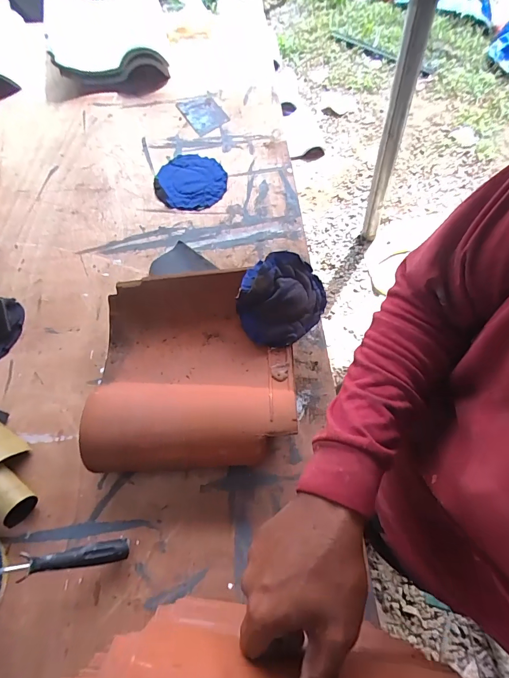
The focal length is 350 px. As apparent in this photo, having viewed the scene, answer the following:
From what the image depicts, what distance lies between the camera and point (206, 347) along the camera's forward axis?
0.588 m

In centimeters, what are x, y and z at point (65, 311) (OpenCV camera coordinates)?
(-37.4, -5.4, 68.7)

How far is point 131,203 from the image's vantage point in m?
0.789

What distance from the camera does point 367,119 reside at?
1.996 meters

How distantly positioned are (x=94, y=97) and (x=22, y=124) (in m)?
0.204

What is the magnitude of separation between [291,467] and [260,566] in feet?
0.973

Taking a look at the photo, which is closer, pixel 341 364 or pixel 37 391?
pixel 37 391

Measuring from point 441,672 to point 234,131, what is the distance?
1005mm

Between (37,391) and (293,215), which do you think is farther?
(293,215)

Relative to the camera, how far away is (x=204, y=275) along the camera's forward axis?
57.7 centimetres

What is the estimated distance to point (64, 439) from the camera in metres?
0.589

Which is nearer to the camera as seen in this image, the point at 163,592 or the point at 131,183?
the point at 163,592

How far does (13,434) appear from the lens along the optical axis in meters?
0.588

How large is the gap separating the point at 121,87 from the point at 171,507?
105.5 cm

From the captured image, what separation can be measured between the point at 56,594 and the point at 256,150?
94.1 cm

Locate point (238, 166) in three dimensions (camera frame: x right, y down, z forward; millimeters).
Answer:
(-37, -409, 822)

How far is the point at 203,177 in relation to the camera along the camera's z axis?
80.4 cm

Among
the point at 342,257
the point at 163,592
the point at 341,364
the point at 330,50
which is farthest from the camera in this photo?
the point at 330,50

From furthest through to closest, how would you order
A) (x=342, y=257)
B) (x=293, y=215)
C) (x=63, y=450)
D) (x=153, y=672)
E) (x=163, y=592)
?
1. (x=342, y=257)
2. (x=293, y=215)
3. (x=63, y=450)
4. (x=163, y=592)
5. (x=153, y=672)

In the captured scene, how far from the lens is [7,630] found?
489 mm

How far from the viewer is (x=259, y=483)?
1.786 ft

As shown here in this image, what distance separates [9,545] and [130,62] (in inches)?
42.91

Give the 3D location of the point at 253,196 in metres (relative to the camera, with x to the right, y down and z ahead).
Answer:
(-0.003, -0.323, 0.784)
